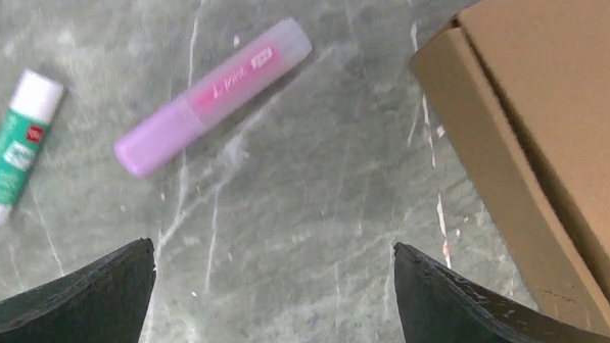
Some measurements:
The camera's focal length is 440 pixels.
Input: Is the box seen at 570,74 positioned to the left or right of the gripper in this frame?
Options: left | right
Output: right
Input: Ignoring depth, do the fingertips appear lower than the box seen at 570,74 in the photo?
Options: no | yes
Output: yes
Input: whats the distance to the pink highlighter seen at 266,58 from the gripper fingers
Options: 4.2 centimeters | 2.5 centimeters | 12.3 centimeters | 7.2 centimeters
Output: 12.3 centimeters
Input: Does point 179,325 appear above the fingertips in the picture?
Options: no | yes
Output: no
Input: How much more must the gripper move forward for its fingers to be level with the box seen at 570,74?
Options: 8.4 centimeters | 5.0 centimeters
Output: 8.4 centimeters
